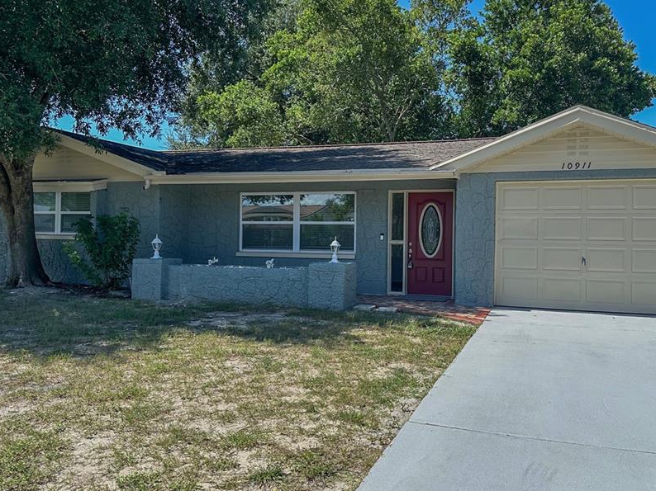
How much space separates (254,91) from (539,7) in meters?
13.3

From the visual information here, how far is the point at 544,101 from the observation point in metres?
20.1

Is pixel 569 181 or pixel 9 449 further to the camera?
pixel 569 181

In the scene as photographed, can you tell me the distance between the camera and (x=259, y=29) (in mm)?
13708

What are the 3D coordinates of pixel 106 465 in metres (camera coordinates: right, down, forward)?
(-1.48, 1.47, 3.65)

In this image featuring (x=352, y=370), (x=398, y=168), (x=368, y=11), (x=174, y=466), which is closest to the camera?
(x=174, y=466)

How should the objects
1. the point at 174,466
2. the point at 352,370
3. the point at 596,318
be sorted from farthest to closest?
the point at 596,318 > the point at 352,370 > the point at 174,466

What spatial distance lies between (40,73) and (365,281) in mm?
7540

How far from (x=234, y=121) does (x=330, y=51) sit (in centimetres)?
605

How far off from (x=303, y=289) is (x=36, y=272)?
21.5 ft

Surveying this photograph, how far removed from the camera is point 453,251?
10.9 metres

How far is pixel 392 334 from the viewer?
7.51 meters

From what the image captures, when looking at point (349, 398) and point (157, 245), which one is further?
point (157, 245)

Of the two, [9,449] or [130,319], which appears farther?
[130,319]

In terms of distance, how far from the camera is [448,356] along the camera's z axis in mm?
6351

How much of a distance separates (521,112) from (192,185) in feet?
44.0

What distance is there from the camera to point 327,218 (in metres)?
11.9

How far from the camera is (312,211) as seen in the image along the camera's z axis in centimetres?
1198

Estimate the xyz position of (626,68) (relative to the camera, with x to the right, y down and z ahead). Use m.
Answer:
(11.86, -7.05, 20.45)

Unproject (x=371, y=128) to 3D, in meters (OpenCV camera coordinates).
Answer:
(1.92, -5.16, 23.22)

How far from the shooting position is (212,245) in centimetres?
1285

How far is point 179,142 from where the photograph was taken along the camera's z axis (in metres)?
33.2

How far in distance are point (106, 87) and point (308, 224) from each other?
16.1 feet
